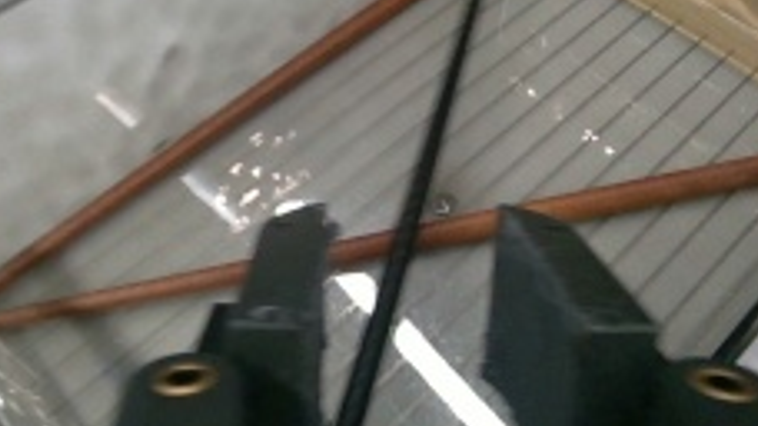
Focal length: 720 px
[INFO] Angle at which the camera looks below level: 59°
